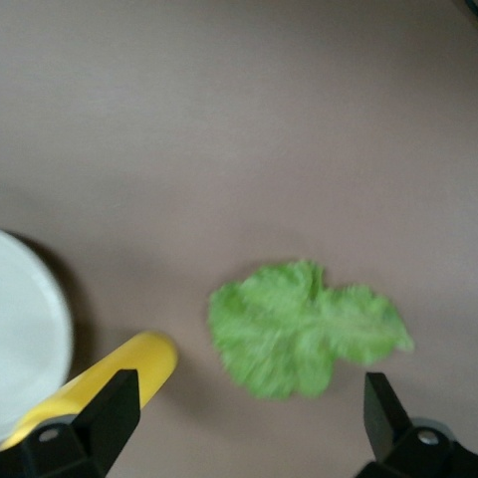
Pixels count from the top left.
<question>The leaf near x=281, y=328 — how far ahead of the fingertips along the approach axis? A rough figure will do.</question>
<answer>0.16 m.</answer>
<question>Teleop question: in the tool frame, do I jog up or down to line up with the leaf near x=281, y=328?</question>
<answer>Down.</answer>
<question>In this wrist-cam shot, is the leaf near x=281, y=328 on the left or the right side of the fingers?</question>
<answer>Right.</answer>
